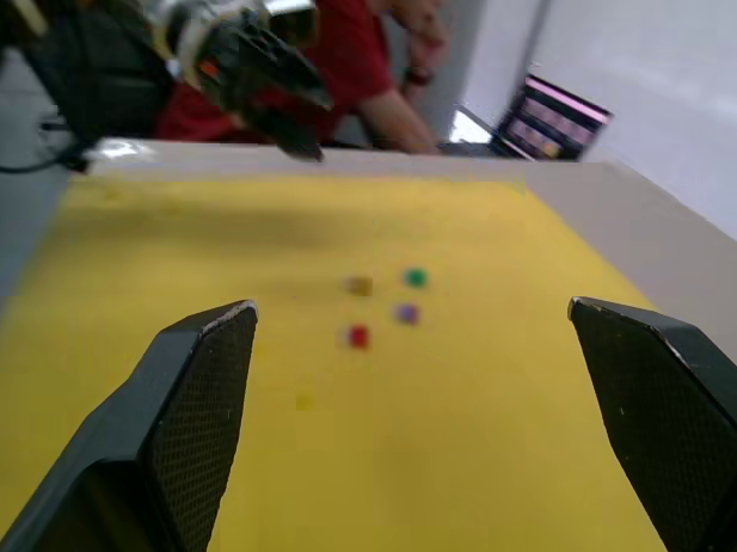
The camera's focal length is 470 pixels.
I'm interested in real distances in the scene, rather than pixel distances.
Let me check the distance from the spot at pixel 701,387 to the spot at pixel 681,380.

0.003 meters

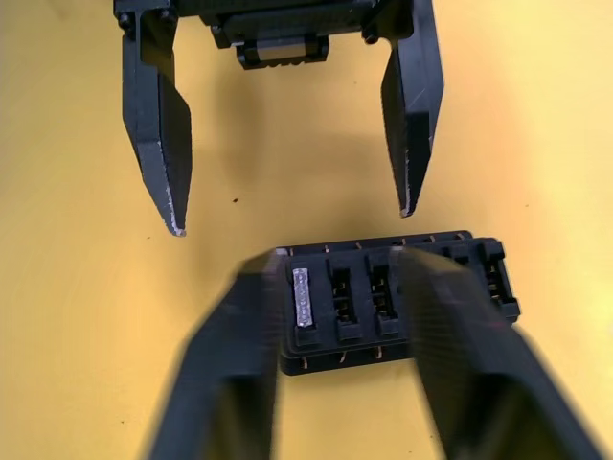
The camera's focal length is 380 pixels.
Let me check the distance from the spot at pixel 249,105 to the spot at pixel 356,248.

0.087 meters

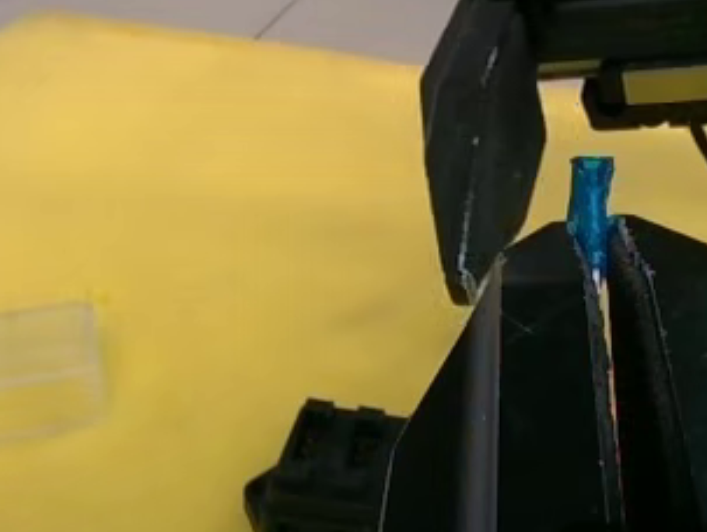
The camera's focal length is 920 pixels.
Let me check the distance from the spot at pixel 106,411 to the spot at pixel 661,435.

0.264 meters

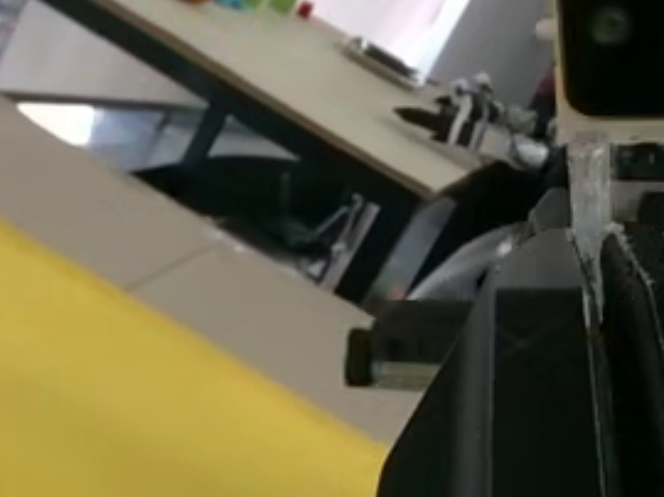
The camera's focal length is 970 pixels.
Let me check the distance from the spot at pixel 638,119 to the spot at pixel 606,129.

0.007 meters

